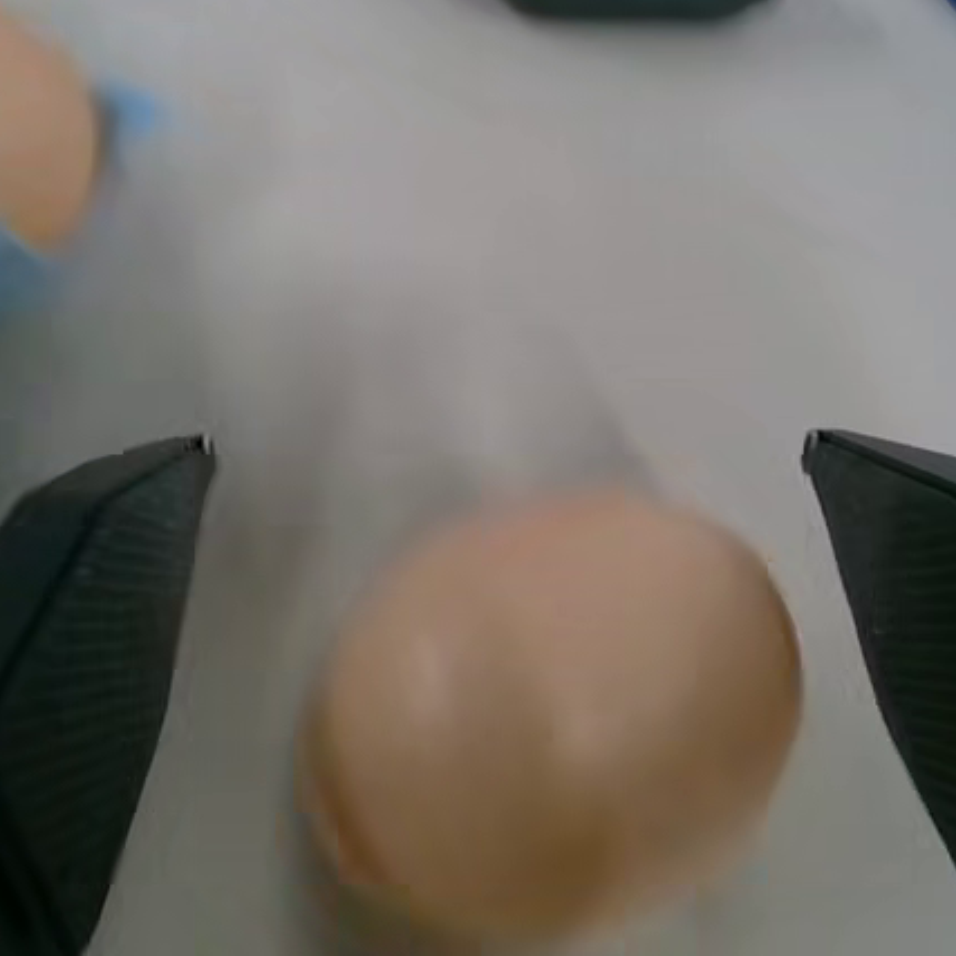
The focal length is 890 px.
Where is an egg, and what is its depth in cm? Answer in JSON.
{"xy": [554, 715], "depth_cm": 8.1}
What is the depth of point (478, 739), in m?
0.080
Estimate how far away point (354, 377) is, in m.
0.151
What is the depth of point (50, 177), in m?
0.130
